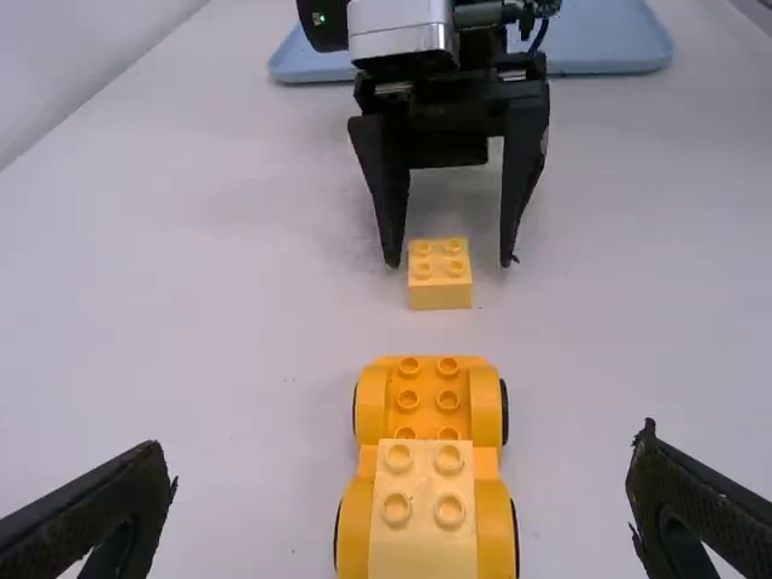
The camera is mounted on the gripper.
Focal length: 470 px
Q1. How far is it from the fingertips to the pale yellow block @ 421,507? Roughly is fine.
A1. 6 centimetres

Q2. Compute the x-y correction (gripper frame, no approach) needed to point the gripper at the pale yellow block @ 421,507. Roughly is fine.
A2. right 1 centimetre and down 5 centimetres

